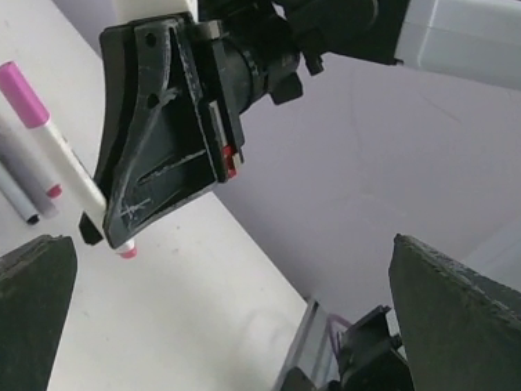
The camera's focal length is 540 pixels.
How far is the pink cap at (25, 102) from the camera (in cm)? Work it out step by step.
True size: about 3.1 cm
Edge pixels: (1, 67), (41, 126)
Apparent size = sqrt((41 - 1)^2 + (126 - 67)^2) = 71 px
Depth = focal length * true size / apparent size = 540 * 3.1 / 71 = 23.6 cm
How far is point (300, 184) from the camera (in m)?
0.77
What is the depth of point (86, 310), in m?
0.41
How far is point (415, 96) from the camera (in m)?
0.70
